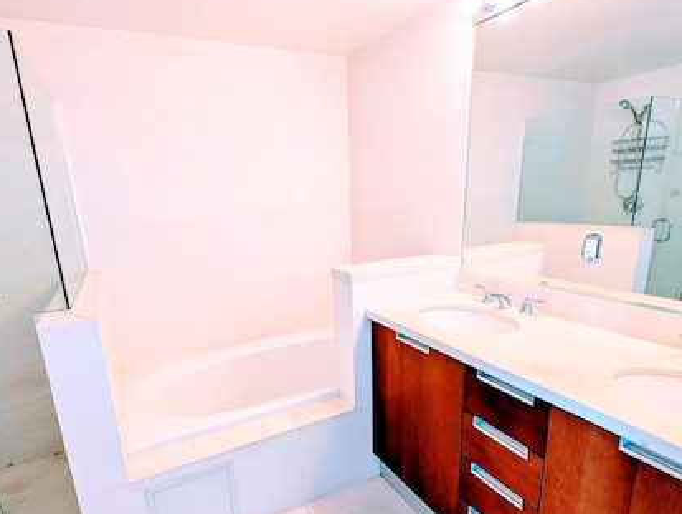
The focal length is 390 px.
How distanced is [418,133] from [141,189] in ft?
4.68

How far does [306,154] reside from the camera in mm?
2430

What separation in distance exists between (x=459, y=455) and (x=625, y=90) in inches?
50.2

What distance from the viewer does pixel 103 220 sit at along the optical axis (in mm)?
1894

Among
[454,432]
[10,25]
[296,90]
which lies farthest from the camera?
[296,90]

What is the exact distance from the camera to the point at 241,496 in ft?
4.76

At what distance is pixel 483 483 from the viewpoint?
119 cm

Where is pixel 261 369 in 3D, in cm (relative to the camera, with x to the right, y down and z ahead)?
(-47, 67, 222)

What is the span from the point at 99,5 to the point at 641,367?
2287 millimetres

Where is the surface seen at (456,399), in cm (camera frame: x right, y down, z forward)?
(37, 47, 127)

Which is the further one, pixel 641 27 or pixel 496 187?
pixel 496 187

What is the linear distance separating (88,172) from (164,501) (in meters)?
1.51

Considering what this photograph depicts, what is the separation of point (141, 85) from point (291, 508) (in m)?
2.09

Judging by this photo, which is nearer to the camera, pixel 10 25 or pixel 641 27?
pixel 641 27

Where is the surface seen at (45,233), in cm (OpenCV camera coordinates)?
(-125, -9, 158)

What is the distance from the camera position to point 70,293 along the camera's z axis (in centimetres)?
134

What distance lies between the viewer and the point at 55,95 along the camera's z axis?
5.79 ft

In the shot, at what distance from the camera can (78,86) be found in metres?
1.80

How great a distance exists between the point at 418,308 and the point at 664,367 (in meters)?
0.79

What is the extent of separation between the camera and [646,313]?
1267 millimetres

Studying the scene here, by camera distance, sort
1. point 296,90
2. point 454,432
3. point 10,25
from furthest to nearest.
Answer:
point 296,90
point 10,25
point 454,432

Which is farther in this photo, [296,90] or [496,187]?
[296,90]

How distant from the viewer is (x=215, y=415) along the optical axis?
1.54m
